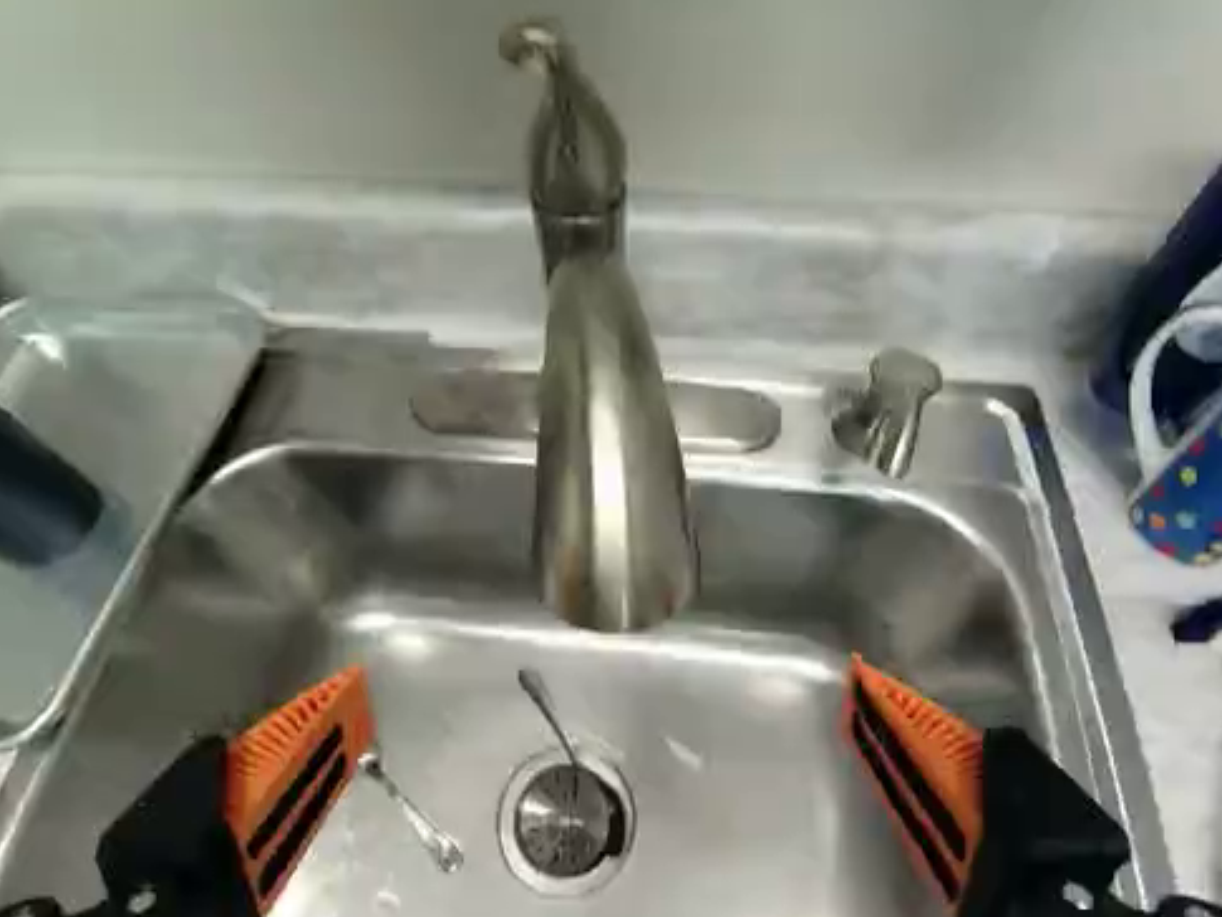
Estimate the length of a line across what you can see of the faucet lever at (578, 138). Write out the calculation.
Real span ≈ 4.1 cm
Edge pixels: (527, 149), (619, 130)
Apparent span = √((619 - 527)² + (149 - 130)²) = 94 px
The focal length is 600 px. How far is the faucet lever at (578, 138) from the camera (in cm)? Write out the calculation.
Distance = focal length · real span / apparent span = 600 · 4.1 / 94 = 26.2 cm
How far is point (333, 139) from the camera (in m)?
0.391
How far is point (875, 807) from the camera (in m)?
0.466
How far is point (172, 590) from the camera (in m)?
0.393
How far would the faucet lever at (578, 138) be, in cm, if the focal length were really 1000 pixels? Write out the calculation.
Distance = focal length · real span / apparent span = 1000 · 4.1 / 94 = 43.6 cm
